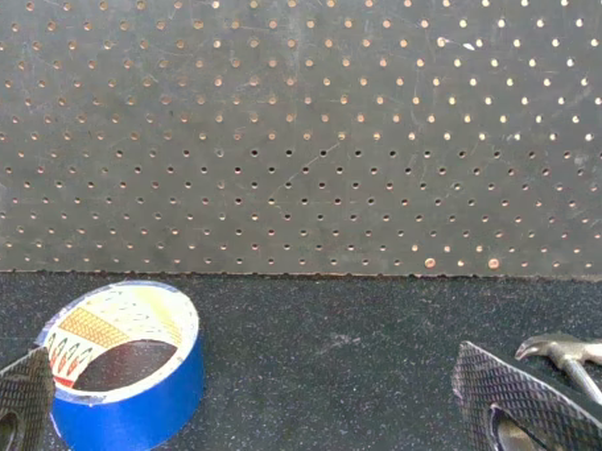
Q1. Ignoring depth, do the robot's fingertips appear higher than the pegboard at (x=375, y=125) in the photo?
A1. No.

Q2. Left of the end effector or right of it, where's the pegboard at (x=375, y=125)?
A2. To grasp the pegboard, the jaws have to slide right.

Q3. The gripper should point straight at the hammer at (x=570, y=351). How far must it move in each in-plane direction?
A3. Lining up the fingers on the hammer at (x=570, y=351) means moving them 19.8 centimeters right and 13.0 centimeters down.

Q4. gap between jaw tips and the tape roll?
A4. The distance from the fingertips to the tape roll is 14.9 centimeters.

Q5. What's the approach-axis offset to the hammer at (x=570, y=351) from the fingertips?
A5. Along the gripper's pointing direction, the hammer at (x=570, y=351) lies ahead of the fingertips by 13.0 centimeters.

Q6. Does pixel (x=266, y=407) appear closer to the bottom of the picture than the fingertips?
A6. Yes.

